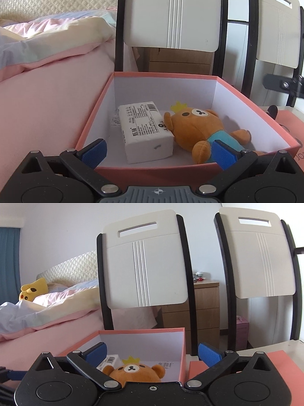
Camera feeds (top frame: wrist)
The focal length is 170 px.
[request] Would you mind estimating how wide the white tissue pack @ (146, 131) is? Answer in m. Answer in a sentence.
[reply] My estimate is 0.076 meters.
